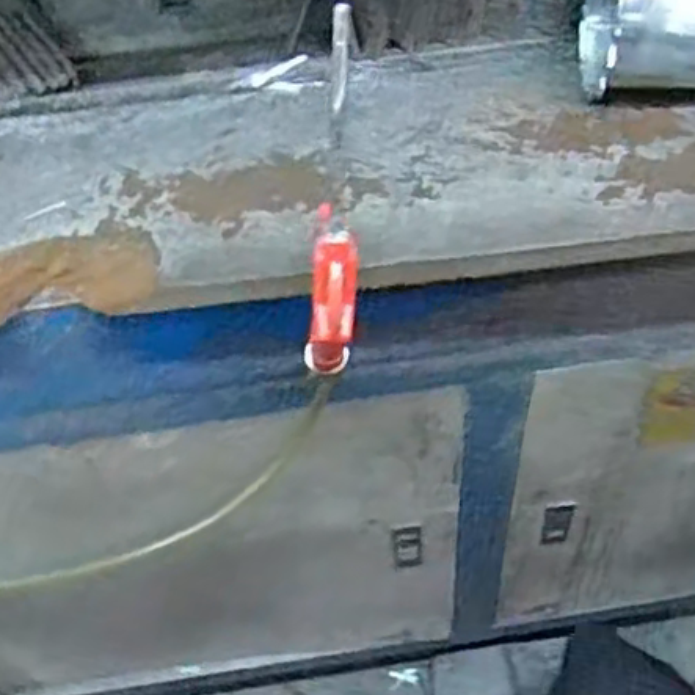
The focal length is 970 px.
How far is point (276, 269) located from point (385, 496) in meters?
0.313

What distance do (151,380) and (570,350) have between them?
26.1cm

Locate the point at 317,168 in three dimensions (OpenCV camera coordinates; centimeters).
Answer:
(-1.7, -10.1, 54.6)

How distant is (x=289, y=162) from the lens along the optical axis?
555 millimetres

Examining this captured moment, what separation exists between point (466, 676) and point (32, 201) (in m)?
0.827

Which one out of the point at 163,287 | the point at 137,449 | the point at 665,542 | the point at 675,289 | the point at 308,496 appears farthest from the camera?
the point at 665,542

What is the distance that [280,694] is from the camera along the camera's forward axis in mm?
1185

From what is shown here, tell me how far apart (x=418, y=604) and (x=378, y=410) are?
43.1cm

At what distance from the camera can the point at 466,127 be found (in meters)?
0.561

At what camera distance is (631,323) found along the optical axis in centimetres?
59.3

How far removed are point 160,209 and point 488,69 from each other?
0.224 m

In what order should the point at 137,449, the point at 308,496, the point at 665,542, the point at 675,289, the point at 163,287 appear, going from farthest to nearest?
the point at 665,542
the point at 308,496
the point at 137,449
the point at 675,289
the point at 163,287

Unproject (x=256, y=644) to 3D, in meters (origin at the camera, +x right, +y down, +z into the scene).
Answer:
(-0.097, 0.317, 1.047)

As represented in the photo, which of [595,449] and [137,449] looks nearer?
[137,449]

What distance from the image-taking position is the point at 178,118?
0.595 meters

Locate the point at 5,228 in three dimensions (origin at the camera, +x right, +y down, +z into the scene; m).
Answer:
(-0.184, -0.064, 0.534)

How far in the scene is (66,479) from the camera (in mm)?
666

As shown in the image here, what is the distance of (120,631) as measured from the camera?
116.2 cm

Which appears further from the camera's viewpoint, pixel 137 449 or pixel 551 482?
pixel 551 482

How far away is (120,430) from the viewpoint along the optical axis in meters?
0.617

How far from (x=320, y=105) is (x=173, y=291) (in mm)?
161

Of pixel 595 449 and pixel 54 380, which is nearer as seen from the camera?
pixel 54 380

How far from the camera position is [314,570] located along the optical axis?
919 mm
